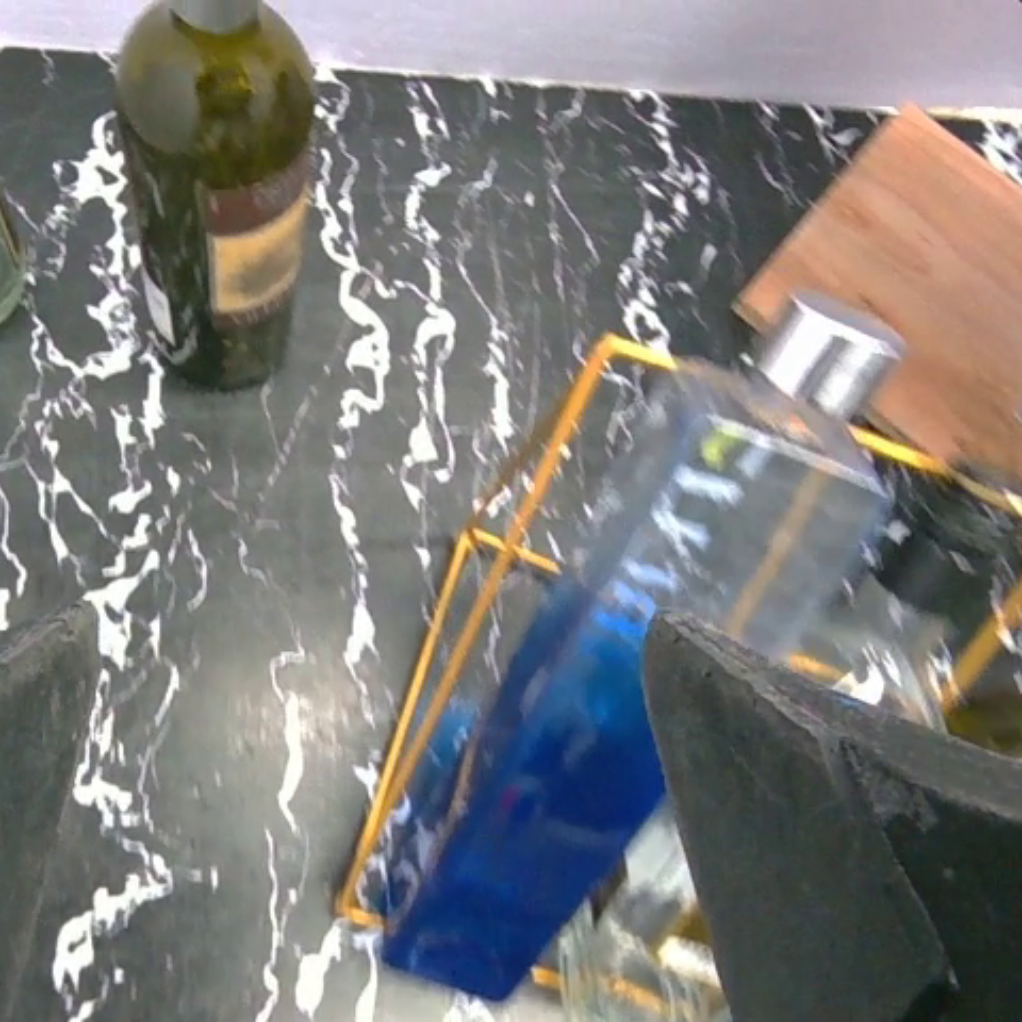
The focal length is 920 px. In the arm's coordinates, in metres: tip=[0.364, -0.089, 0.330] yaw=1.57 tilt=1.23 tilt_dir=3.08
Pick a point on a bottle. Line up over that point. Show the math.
Bottle: at (213, 64)
Spot straight below the gripper: (272, 774)
Offset right in the image ~ -0.039 m
Offset up in the image ~ 0.208 m
Image right, in the arm's axes = (cos(yaw), sin(yaw)) = (cos(1.57), sin(1.57)) = (0.001, 1.000)
Image up, in the arm's axes = (-sin(yaw), cos(yaw)) = (-1.000, 0.001)
Move = offset right * image right + offset up * image up = -0.039 * (0.001, 1.000) + 0.208 * (-1.000, 0.001) = (-0.208, -0.039) m
New position = tip + move = (0.364, -0.089) + (-0.208, -0.039) = (0.156, -0.128) m
Distance to move = sqrt((-0.208)**2 + (-0.039)**2) = 0.212 m
Lined up to begin with (within 0.02 m)? 0.212 >= 0.02, so no
